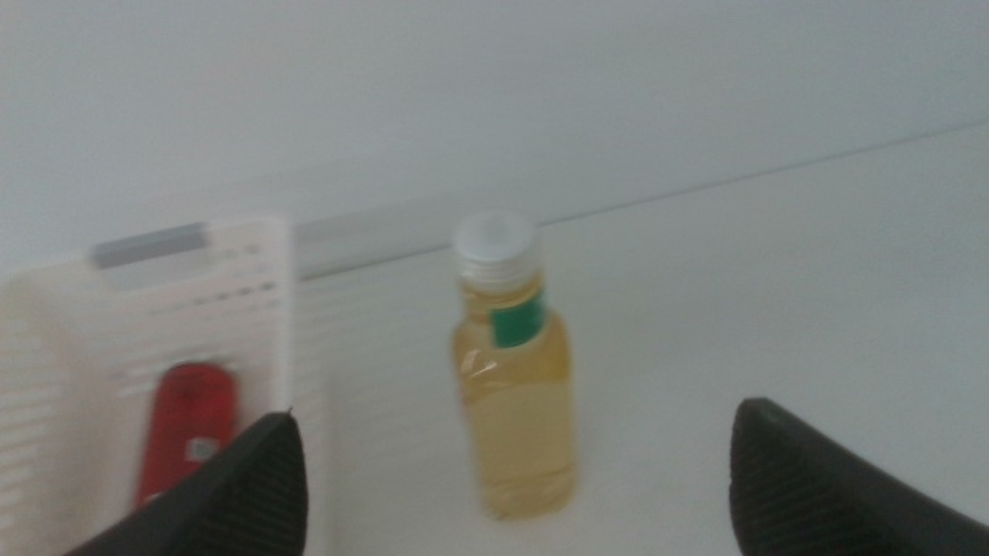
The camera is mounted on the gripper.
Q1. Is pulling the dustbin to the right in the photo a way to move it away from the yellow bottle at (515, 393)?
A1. No

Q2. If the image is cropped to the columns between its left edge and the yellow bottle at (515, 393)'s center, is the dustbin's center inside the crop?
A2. Yes

